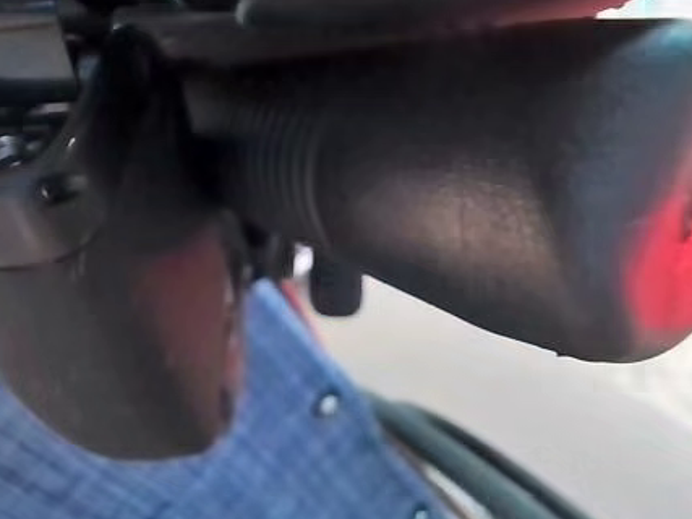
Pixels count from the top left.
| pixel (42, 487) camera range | 4.9 in |
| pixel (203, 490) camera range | 6.7 in |
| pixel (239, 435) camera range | 6.9 in |
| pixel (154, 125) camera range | 2.5 in |
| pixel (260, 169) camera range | 2.7 in |
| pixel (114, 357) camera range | 2.6 in |
